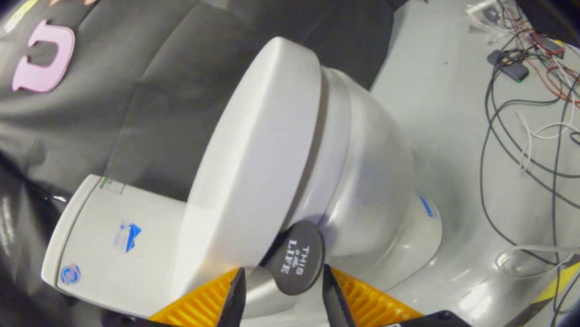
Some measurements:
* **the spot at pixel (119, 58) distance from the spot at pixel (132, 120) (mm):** 227
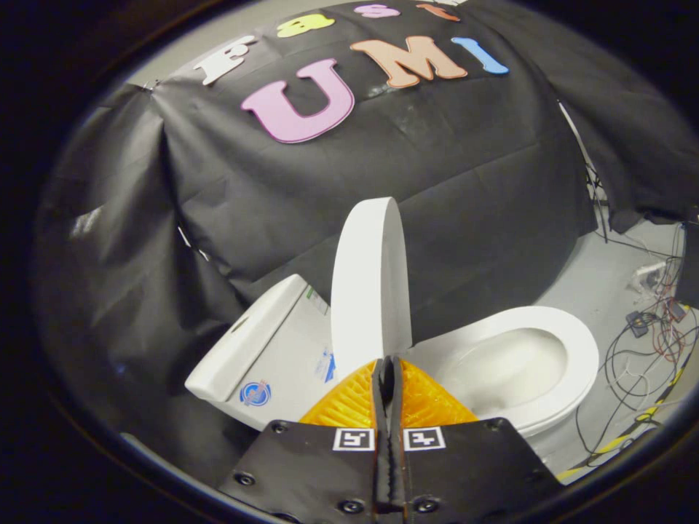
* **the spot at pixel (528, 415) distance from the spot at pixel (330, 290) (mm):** 622
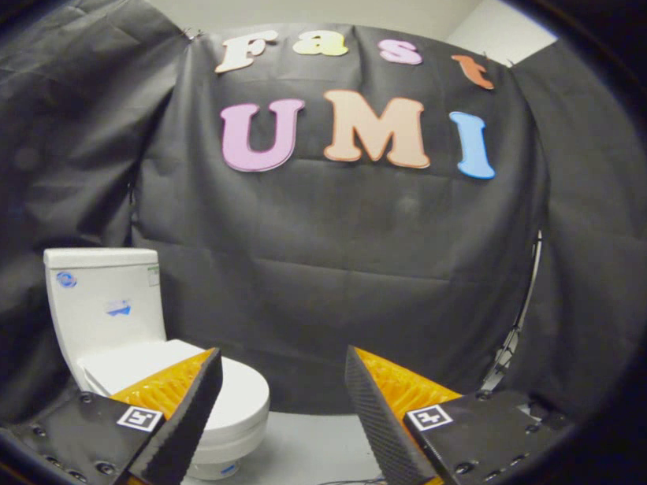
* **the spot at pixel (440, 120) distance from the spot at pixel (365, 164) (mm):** 358
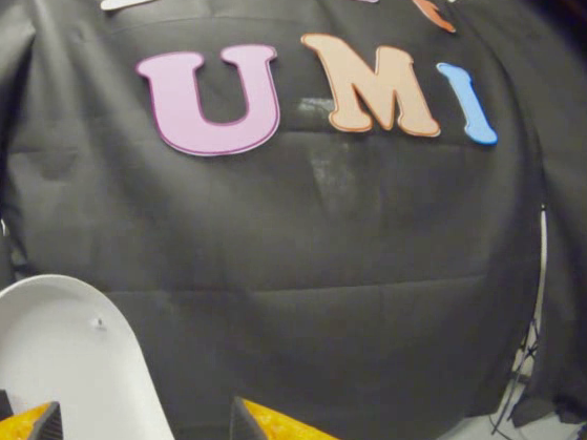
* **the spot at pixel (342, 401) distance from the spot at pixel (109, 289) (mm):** 613
